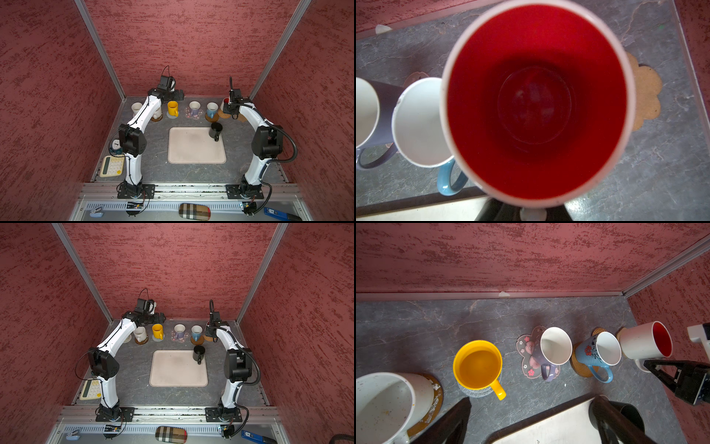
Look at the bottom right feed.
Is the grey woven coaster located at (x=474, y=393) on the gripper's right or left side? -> left
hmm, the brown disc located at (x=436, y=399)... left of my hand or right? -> left
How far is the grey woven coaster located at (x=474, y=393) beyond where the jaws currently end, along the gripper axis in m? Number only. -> 0.135
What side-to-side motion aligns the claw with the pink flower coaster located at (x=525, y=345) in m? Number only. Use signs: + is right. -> -0.018
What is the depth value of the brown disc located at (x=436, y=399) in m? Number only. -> 0.260
